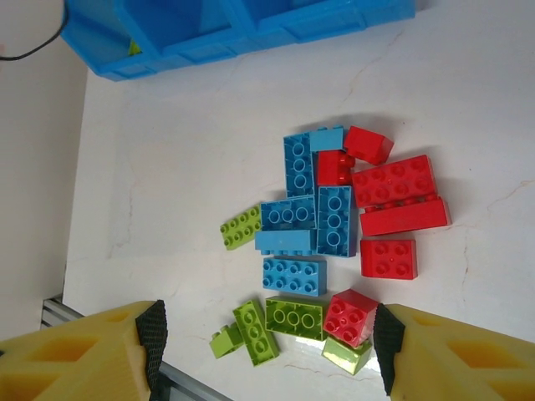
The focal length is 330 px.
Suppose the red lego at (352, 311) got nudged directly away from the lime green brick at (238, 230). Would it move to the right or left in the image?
right
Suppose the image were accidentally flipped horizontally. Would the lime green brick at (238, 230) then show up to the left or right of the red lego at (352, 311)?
right
